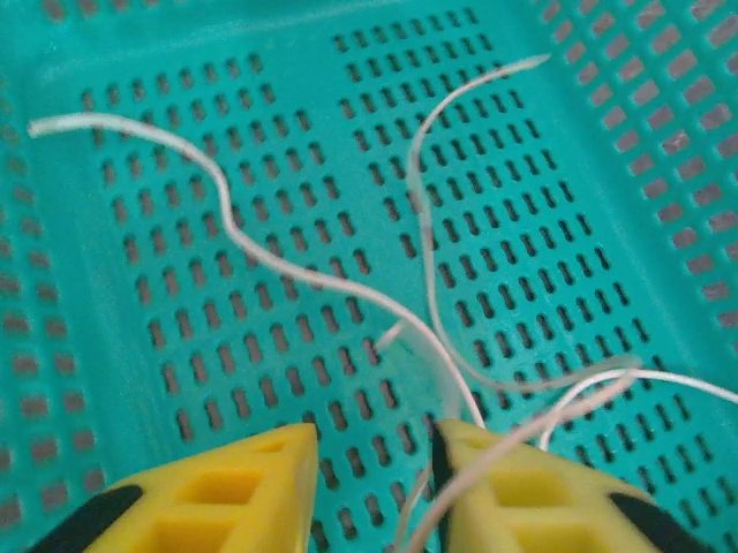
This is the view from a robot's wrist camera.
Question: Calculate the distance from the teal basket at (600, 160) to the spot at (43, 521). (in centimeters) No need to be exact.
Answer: 21cm.

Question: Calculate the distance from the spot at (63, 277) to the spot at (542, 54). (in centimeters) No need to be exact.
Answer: 20cm.

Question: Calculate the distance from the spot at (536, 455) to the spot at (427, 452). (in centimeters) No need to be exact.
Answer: 8cm.

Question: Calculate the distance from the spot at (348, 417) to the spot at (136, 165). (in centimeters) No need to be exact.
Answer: 11cm.

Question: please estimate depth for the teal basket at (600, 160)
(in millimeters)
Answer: 182mm.

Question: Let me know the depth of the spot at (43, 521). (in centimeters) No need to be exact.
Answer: 10cm.

